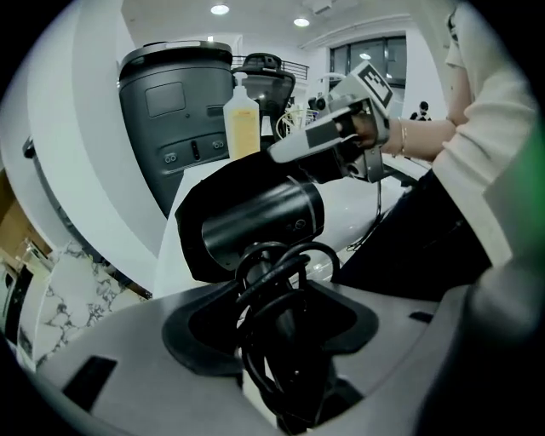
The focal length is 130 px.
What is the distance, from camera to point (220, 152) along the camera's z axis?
0.58 metres

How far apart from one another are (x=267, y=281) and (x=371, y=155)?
18.8cm

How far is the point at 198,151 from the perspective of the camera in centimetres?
50.8

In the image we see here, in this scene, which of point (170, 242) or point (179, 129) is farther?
point (179, 129)

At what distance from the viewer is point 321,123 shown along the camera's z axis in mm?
110

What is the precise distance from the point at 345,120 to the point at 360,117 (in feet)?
0.07

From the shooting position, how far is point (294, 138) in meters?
0.12

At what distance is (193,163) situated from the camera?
0.52 metres

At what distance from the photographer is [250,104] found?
0.29 m

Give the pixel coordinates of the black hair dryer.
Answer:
(255, 223)

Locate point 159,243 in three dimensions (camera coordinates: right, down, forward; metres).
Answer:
(-0.444, 0.100, 0.407)

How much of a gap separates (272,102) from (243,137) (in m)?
0.83

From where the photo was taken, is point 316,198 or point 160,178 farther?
point 160,178

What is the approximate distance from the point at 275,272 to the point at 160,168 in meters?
0.65

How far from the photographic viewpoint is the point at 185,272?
0.14m

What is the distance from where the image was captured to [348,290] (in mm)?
73

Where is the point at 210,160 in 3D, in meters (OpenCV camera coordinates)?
(-0.302, -0.283, 0.566)

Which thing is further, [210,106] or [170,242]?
[210,106]

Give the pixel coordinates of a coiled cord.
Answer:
(274, 285)
